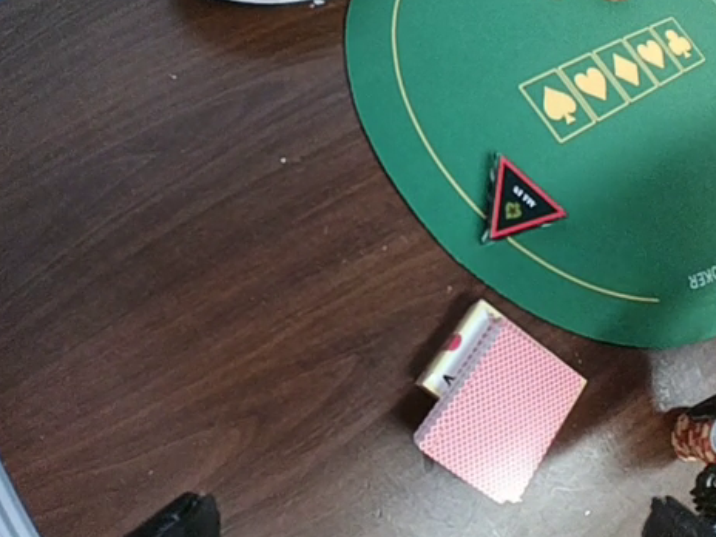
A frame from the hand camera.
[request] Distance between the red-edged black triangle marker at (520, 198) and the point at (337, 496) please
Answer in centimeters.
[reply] Approx. 23.0 cm.
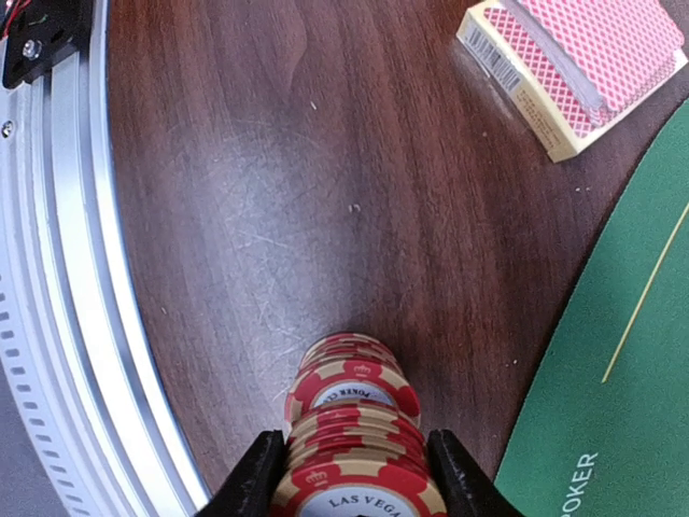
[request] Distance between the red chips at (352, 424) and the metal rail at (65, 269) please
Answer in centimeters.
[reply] Approx. 15.7 cm.
